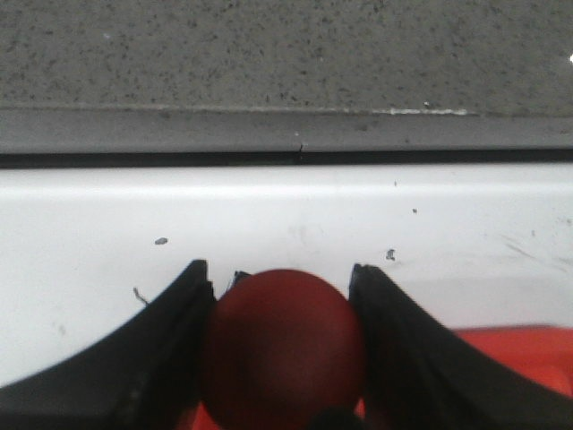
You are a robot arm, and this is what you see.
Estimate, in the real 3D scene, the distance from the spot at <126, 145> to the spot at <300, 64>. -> 109 millimetres.
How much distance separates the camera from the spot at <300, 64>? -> 209 millimetres.
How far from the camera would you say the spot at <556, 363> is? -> 259 millimetres.
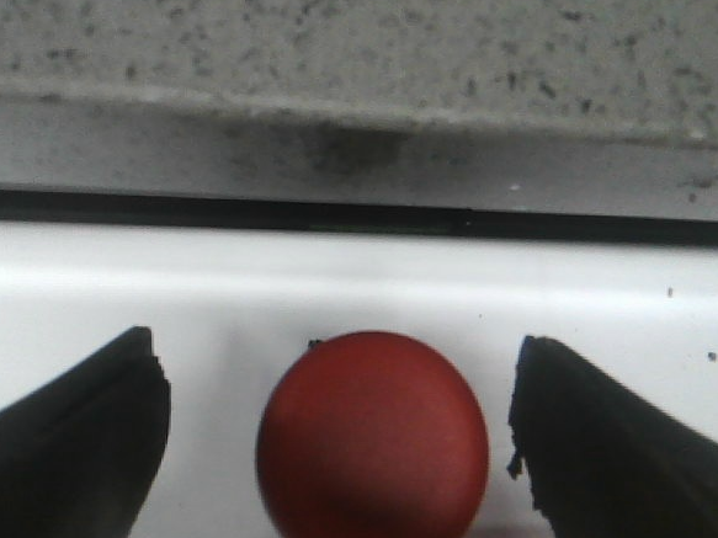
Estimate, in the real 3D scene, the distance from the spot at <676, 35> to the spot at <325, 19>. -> 60 millimetres.
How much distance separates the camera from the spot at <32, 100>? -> 88 millimetres.
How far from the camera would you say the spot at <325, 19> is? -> 94 millimetres.
